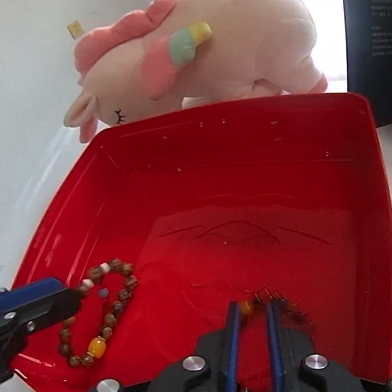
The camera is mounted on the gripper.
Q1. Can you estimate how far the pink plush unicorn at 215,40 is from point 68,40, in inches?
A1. 51.0

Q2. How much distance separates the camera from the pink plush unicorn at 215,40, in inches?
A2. 9.5

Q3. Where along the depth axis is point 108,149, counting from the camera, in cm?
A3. 28.2

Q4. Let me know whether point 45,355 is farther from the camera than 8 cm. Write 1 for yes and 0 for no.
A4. 1

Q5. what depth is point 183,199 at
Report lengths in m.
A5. 0.258

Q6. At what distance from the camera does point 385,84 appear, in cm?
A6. 18.8

